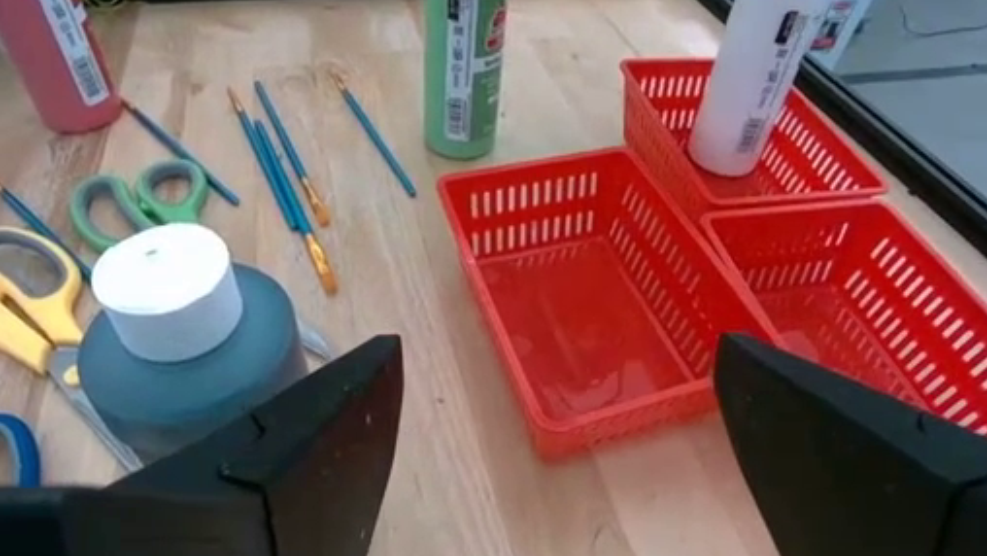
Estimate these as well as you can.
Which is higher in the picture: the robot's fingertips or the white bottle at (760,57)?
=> The white bottle at (760,57)
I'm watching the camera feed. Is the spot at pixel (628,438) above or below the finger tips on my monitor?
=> Below
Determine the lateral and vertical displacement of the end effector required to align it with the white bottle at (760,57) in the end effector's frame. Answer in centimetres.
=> Right: 14.4 cm, up: 3.4 cm
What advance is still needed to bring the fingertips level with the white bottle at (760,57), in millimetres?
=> 289 mm
